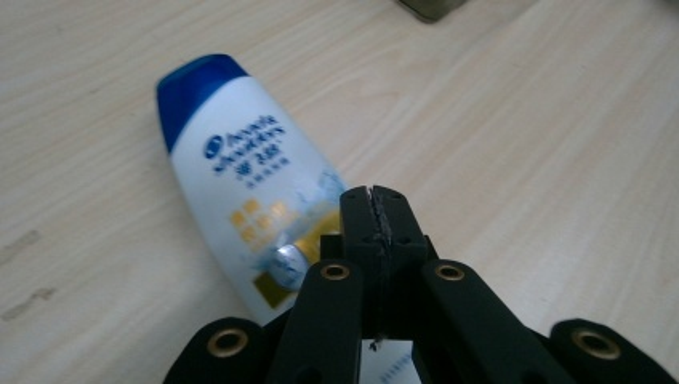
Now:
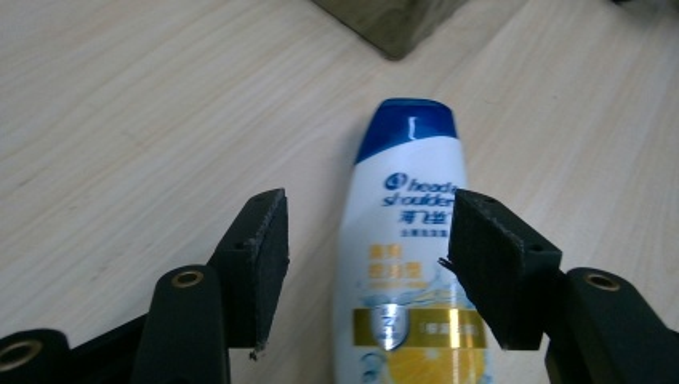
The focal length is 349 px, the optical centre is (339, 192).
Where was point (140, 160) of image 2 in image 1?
hidden
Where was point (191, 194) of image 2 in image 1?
hidden
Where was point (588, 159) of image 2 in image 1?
[612, 123]
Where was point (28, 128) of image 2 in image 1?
[101, 49]
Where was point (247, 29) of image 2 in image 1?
out of view
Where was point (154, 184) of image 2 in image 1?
hidden
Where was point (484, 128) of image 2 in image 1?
[510, 87]
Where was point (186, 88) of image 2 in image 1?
[238, 29]
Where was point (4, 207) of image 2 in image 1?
[77, 107]
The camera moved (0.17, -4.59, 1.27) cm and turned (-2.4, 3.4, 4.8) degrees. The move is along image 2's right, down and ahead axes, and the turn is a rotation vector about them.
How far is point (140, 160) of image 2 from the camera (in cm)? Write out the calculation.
Same point in image 1: hidden, so can't triangulate
Depth: about 17.2 cm
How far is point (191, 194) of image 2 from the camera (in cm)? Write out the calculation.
Same point in image 1: hidden, so can't triangulate
Depth: about 16.9 cm
